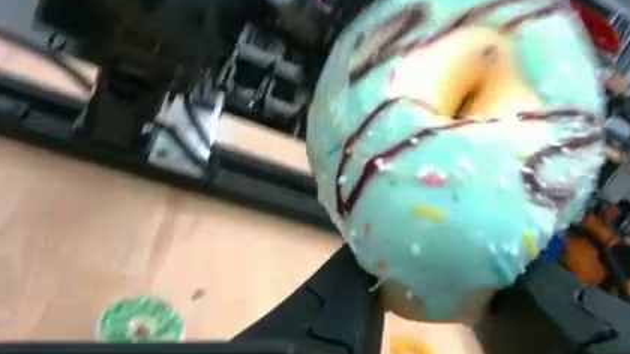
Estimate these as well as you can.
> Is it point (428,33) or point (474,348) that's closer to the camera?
point (428,33)
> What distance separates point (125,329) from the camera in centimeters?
30.2 cm
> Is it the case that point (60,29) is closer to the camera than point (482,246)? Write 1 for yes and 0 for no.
0
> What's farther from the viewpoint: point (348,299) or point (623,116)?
point (623,116)
